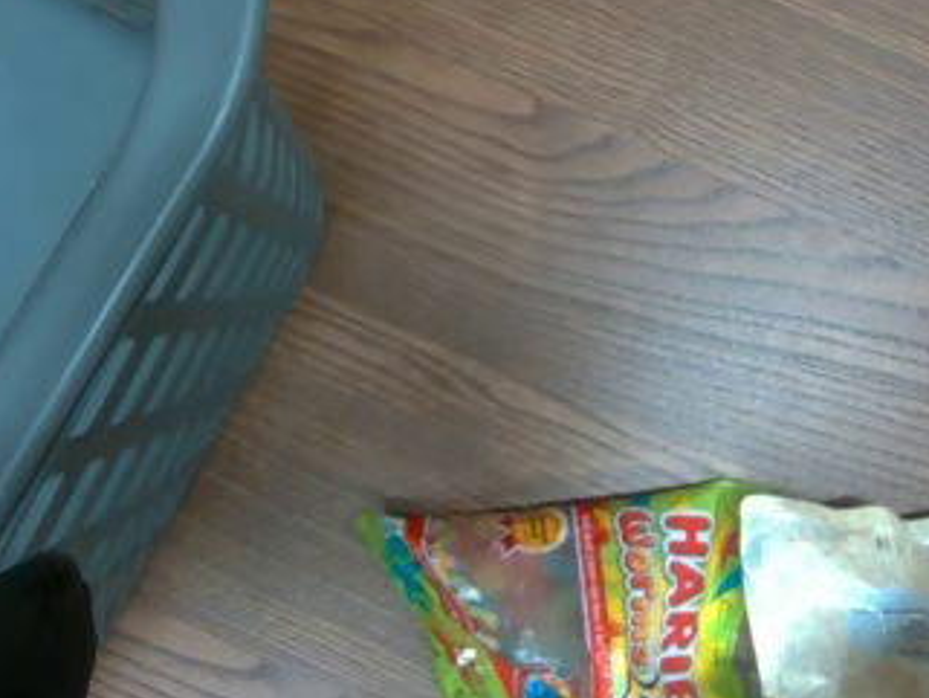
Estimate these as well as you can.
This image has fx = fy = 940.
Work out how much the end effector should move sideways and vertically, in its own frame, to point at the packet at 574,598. Left 0.2 cm, down 21.7 cm.
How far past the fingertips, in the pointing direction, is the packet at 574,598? Roughly 22.0 cm.
